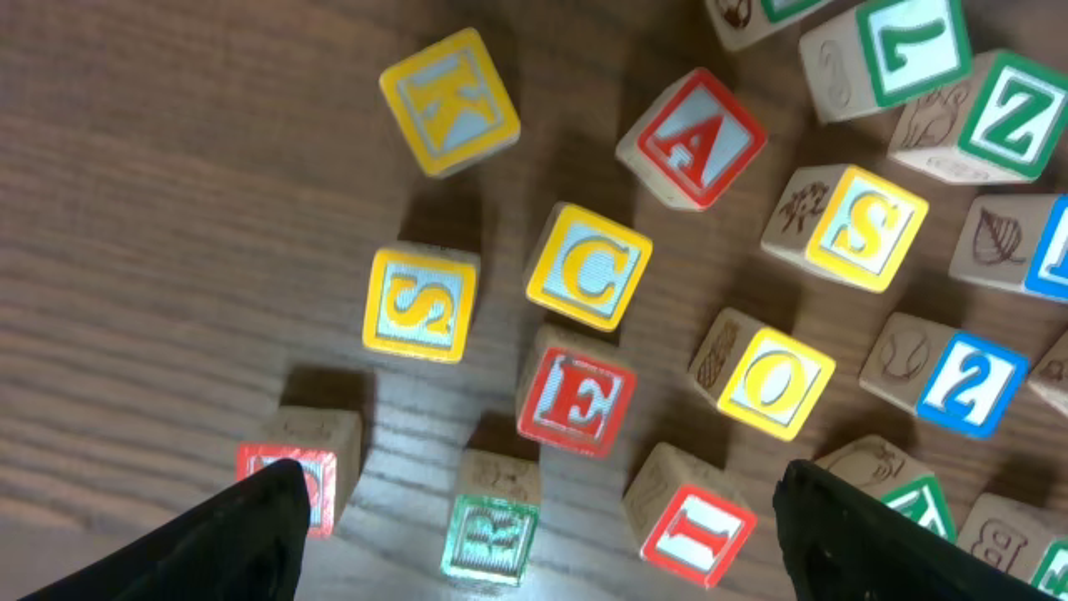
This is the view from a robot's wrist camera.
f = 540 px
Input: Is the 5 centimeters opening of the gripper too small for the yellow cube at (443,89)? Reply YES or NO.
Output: NO
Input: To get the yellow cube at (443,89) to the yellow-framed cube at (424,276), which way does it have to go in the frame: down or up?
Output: down
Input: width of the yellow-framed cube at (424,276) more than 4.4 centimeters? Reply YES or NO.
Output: NO
